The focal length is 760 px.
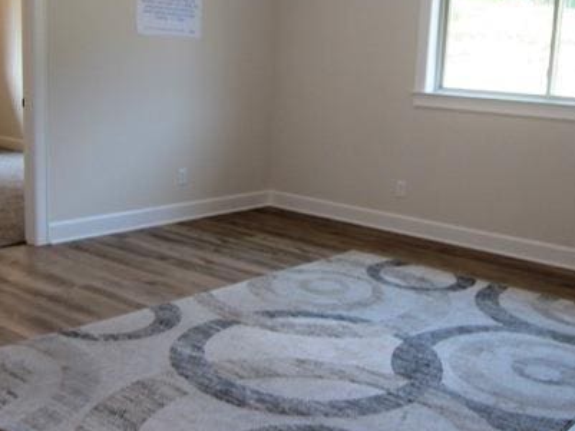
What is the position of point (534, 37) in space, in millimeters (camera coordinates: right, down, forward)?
(1660, -1198, 4974)

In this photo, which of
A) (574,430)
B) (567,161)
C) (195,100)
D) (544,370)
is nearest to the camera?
(574,430)

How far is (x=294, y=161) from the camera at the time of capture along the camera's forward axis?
625cm

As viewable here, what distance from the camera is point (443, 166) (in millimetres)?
5391

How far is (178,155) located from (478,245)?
2283 millimetres

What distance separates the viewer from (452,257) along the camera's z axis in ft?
16.5

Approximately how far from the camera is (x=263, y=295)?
4.04 metres

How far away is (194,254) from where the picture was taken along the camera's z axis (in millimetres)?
4840

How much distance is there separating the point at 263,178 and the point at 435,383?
3577 mm

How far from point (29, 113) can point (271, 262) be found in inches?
68.9

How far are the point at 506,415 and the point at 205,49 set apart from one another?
3767 mm

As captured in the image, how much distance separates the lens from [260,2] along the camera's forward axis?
602 centimetres

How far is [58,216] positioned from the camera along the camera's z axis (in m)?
4.96

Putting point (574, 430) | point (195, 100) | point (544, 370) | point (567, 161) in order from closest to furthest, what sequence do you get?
1. point (574, 430)
2. point (544, 370)
3. point (567, 161)
4. point (195, 100)

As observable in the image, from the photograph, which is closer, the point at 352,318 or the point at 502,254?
the point at 352,318

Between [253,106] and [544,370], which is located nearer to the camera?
[544,370]

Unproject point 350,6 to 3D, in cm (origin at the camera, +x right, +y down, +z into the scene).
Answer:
(48, -160, 570)

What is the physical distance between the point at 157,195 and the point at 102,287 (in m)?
1.55

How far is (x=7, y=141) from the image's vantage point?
29.2ft

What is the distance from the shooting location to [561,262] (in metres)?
4.91

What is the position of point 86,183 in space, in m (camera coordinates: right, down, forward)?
(-1.33, -0.21, 5.10)

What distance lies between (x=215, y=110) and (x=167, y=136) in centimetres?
51
